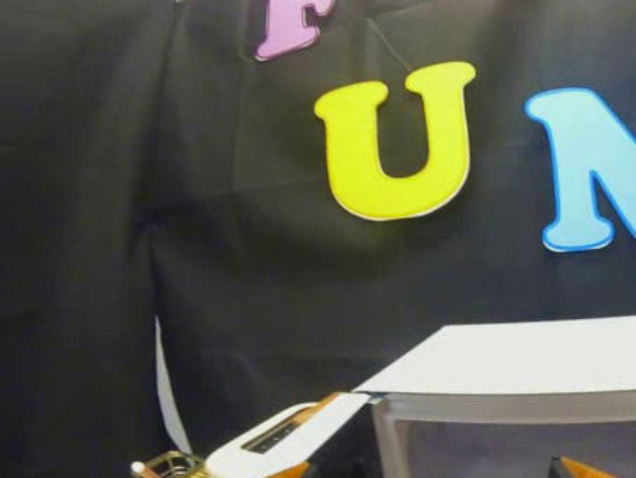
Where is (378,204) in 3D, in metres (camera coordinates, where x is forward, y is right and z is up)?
(0.799, 0.103, 0.070)

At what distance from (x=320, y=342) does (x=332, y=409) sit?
1.739 ft

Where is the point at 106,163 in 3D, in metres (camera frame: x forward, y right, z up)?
(0.895, -0.459, 0.188)

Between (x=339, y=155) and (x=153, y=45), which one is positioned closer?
(x=339, y=155)

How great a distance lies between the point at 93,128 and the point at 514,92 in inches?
32.40

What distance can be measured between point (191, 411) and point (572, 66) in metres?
1.103

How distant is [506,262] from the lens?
680 millimetres

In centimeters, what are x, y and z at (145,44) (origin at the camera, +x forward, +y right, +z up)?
(97.9, -45.4, 54.2)

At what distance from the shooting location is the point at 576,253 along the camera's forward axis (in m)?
0.620

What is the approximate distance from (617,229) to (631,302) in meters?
0.132

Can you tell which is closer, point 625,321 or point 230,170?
point 625,321

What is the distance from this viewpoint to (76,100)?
83.7 cm

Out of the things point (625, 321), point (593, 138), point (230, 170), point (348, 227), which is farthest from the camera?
point (230, 170)

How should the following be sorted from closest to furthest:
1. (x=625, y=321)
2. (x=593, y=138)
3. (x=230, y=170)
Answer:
(x=625, y=321) → (x=593, y=138) → (x=230, y=170)

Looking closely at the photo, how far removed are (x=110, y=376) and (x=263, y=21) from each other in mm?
933

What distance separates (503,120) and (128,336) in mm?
849

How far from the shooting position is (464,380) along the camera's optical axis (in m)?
0.296

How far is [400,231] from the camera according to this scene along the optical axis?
2.540 ft

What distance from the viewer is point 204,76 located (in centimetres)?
100.2

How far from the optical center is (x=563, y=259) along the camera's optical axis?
0.630 meters

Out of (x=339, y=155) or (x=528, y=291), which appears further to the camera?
(x=339, y=155)

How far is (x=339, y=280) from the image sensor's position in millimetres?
817

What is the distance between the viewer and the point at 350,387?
0.791 metres
